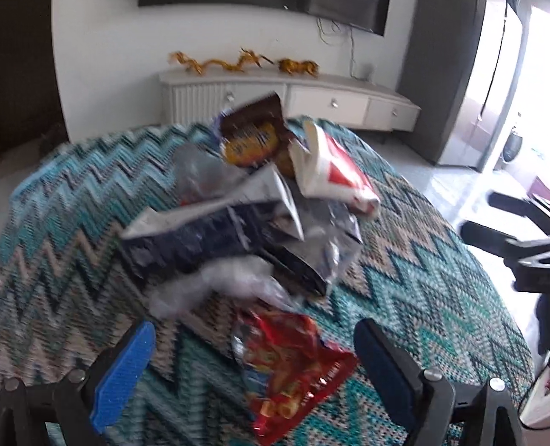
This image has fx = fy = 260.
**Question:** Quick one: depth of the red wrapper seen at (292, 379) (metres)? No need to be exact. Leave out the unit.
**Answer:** 0.13

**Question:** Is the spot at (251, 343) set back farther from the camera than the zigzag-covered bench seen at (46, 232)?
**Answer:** No.

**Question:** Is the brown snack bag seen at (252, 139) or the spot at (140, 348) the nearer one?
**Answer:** spot at (140, 348)

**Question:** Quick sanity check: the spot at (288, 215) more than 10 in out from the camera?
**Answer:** No.

